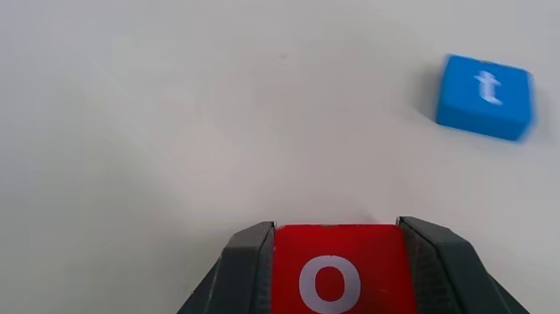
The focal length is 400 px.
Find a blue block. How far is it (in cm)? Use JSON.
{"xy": [484, 97], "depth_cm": 14.1}
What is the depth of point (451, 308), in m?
0.065
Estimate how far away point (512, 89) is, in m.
0.144
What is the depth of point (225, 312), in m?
0.064
